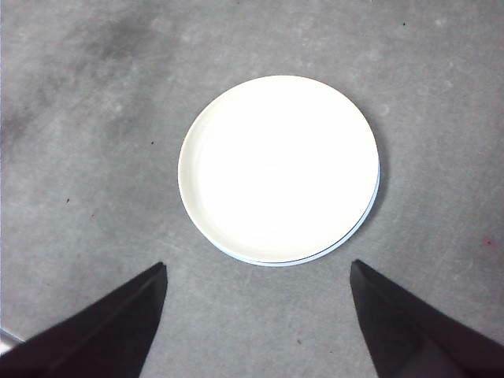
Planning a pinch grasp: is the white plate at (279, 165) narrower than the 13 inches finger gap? yep
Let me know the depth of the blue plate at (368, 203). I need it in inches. 13.2 inches
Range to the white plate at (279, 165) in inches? 15.4 inches
